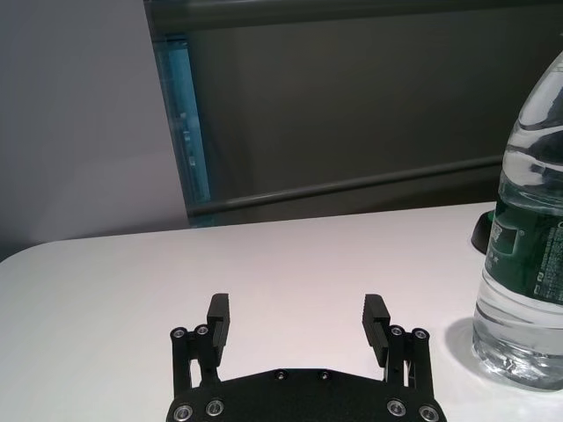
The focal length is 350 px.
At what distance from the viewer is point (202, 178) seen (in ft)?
2.152

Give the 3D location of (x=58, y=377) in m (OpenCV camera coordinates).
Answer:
(-0.173, 0.132, 0.269)

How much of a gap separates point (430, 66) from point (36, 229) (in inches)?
30.23

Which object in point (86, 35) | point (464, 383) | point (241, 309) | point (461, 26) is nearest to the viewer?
point (464, 383)

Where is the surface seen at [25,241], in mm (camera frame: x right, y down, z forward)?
(-382, 47, 516)

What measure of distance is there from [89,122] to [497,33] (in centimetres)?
77.5

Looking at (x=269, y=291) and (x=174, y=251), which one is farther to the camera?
(x=174, y=251)

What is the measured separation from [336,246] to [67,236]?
41.2 centimetres

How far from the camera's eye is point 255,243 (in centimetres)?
45.5

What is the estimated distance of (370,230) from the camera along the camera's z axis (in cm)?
45.9

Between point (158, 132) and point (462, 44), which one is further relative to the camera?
point (462, 44)

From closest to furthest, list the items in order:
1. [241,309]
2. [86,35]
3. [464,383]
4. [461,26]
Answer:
[464,383] → [241,309] → [86,35] → [461,26]

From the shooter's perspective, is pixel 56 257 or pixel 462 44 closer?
pixel 56 257

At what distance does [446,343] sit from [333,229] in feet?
0.750

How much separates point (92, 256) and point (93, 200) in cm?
9.9

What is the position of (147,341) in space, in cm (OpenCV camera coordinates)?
(-11.5, 11.5, 29.9)

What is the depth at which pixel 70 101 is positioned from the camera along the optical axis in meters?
0.458

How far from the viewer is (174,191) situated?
54.5 cm

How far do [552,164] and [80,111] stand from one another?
0.516 m

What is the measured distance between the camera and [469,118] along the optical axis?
0.759 metres

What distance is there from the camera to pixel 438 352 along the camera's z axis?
0.257 meters

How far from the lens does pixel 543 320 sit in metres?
0.196

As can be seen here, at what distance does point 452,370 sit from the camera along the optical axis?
0.240 meters
